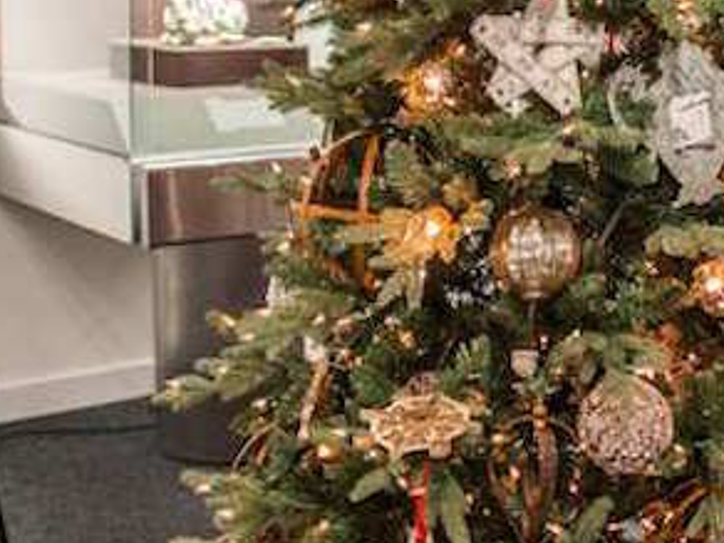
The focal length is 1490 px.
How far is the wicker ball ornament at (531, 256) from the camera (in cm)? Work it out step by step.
Edge pixels: (536, 212), (536, 302)
Physical span ≈ 10.0 cm
Span in pixels = 302 - 212 = 90 px
Depth = focal length * physical span / span in pixels = 1490 * 10.0 / 90 = 165.6 cm
